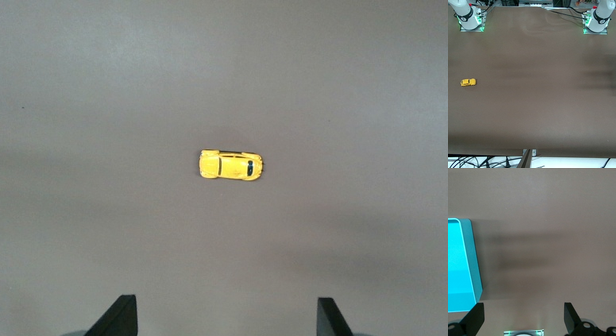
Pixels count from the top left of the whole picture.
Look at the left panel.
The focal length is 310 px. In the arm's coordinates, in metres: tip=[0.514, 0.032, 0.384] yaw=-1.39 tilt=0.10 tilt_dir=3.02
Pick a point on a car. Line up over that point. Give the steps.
Car: pixel (231, 165)
Spot straight below the gripper: (247, 180)
Offset right in the image ≈ -0.024 m
Offset up in the image ≈ 0.031 m
Image right, in the arm's axes = (cos(yaw), sin(yaw)) = (cos(-1.39), sin(-1.39)) = (0.180, -0.984)
Image up, in the arm's axes = (-sin(yaw), cos(yaw)) = (0.984, 0.180)
Move = offset right × image right + offset up × image up = -0.024 × (0.180, -0.984) + 0.031 × (0.984, 0.180) = (0.026, 0.029) m
Goal = tip + move = (0.514, 0.032) + (0.026, 0.029) = (0.540, 0.061) m
Distance to move = √(0.026² + 0.029²) = 0.039 m
Lined up already (within 0.02 m)? 0.039 ≥ 0.02, so no
